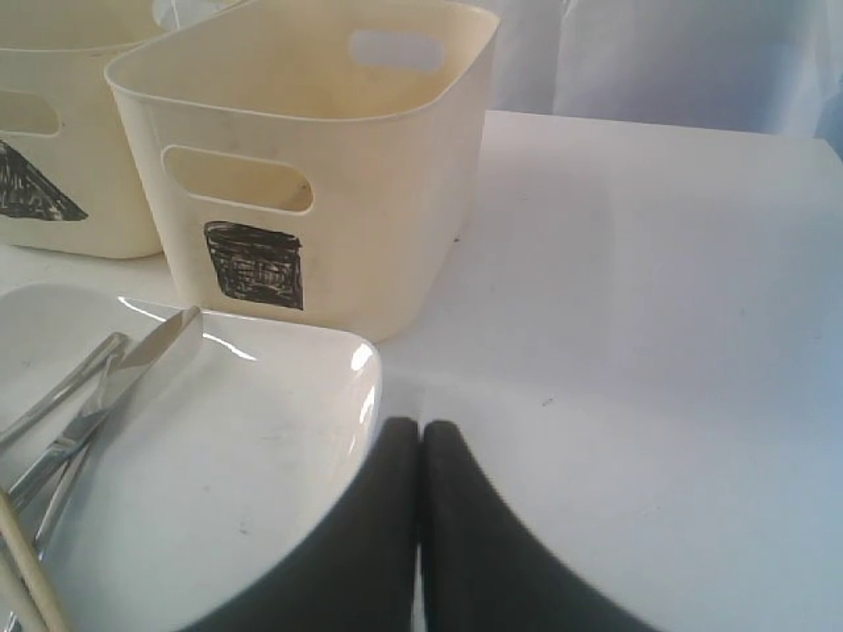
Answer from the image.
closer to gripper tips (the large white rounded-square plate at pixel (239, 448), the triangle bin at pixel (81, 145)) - the large white rounded-square plate
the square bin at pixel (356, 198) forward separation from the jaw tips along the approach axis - 21.0 cm
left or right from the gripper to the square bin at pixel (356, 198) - left
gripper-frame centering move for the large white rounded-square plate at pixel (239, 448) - 8.7 cm to the left, then 11.5 cm down
